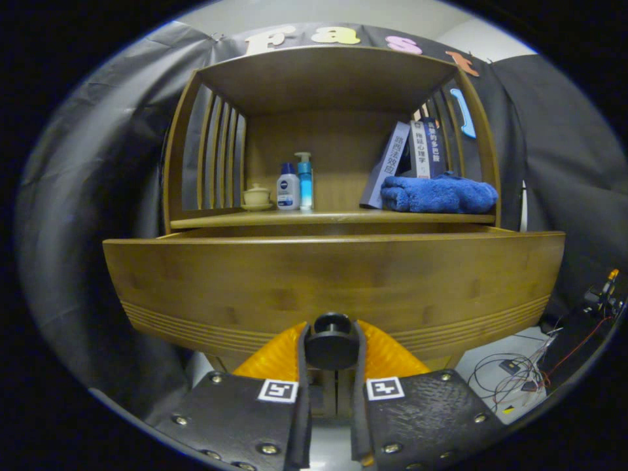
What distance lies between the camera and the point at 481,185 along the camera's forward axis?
0.242 meters

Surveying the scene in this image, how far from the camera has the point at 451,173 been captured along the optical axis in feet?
1.193

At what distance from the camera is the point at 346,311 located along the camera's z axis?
0.456ft

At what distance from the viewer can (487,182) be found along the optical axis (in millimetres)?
256

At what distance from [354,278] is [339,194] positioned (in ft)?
1.639

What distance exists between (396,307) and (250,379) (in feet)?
0.360

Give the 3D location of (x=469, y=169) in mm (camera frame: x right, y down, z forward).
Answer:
(314, -162, 337)

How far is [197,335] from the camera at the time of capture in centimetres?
15.4

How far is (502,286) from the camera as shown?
0.125m

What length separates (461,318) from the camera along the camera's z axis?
5.18 inches

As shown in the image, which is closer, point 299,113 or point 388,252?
point 388,252

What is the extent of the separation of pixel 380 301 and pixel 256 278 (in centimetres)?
8.8

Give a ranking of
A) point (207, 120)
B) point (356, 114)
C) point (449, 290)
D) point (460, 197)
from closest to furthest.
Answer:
point (449, 290) → point (460, 197) → point (207, 120) → point (356, 114)

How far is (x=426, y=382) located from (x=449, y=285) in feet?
0.309

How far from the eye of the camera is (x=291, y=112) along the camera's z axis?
22.51 inches

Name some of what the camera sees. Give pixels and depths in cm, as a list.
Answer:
- drawer [335, 278]: 13.6 cm
- round knob [331, 340]: 10.9 cm
- countertop [328, 218]: 26.6 cm

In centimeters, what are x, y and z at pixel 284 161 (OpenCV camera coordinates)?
(-9.2, -25.1, 60.1)

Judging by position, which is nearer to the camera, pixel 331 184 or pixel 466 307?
pixel 466 307
